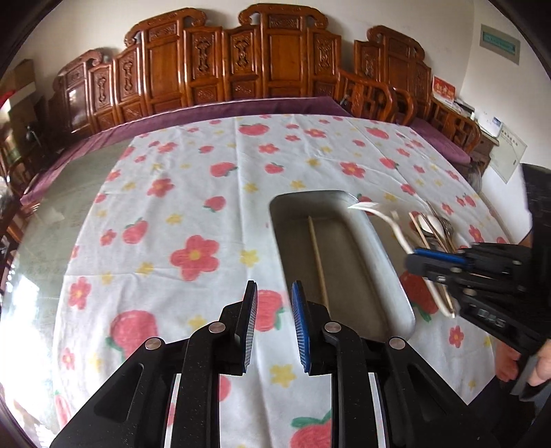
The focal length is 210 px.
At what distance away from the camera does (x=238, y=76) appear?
3.057 ft

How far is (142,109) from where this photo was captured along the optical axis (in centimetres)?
92.4

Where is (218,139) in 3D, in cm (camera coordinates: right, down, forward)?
(-14.0, -23.3, 46.8)

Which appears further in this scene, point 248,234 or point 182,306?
point 248,234

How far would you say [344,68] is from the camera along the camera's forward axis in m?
0.973

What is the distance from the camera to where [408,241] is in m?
0.292

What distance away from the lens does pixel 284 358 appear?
0.193 m

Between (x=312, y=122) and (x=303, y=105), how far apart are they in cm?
52.0

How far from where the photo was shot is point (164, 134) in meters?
0.505

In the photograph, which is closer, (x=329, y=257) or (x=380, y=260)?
(x=380, y=260)

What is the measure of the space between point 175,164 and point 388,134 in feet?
2.046

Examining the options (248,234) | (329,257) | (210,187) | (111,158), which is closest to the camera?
(329,257)

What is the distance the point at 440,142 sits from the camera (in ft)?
2.690

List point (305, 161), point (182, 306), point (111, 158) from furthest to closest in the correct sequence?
point (111, 158), point (305, 161), point (182, 306)

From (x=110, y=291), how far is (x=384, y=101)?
1.080 meters

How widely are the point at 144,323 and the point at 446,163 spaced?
847mm

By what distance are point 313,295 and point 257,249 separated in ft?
0.309

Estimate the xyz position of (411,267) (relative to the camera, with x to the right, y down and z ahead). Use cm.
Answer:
(11.6, 2.9, 15.3)

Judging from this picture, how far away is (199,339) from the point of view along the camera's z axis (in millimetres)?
72

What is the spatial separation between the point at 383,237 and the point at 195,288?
0.908 feet

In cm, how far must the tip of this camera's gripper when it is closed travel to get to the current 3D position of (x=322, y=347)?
6.4

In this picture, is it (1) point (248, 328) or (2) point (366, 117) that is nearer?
(1) point (248, 328)

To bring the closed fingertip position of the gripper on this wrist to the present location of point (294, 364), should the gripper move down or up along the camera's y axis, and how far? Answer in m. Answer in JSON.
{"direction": "down", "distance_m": 0.100}

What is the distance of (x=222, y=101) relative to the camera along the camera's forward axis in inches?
40.03

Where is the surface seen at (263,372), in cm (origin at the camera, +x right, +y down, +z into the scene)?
(-1.2, 14.0, 18.3)

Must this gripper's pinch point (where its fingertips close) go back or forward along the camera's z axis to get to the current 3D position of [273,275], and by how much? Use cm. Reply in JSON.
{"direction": "forward", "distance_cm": 12.4}

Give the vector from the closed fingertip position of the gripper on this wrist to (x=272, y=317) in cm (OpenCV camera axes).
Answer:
(-0.3, 5.7, 9.1)
